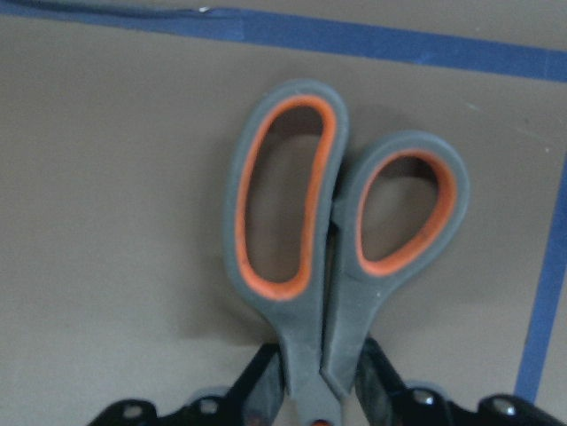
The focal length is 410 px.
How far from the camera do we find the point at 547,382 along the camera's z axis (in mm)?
159

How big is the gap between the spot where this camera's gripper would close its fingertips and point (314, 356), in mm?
25

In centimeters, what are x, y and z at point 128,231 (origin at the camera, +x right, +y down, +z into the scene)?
(-5.1, 0.5, 13.5)

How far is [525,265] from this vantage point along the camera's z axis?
0.15 m

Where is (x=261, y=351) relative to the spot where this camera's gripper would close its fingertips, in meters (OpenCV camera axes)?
(-0.020, -0.009, -0.016)

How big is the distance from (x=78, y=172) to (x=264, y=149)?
59 millimetres

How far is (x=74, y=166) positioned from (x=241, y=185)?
5.3 cm

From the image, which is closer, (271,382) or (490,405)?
(490,405)

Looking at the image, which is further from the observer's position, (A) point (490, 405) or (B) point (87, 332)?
(B) point (87, 332)

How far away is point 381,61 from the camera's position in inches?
5.19

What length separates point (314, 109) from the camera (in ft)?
0.44

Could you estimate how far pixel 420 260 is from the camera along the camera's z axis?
14.0 cm

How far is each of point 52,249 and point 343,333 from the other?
0.10m

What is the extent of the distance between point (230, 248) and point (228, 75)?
0.179 ft

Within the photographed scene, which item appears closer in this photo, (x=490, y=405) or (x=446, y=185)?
(x=490, y=405)

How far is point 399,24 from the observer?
130 mm

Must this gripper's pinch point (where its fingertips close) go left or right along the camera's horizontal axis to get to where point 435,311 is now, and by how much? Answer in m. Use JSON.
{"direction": "right", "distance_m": 0.042}

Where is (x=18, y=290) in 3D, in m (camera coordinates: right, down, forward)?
(-0.088, 0.025, 0.135)

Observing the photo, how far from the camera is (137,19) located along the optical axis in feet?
0.41

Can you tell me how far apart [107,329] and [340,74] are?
115 millimetres

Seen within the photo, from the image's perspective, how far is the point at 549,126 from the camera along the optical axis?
0.460 feet

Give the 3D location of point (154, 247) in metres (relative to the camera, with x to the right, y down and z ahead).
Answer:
(-0.043, 0.011, 0.136)

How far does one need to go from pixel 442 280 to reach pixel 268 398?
73 millimetres

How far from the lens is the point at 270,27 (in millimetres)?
127
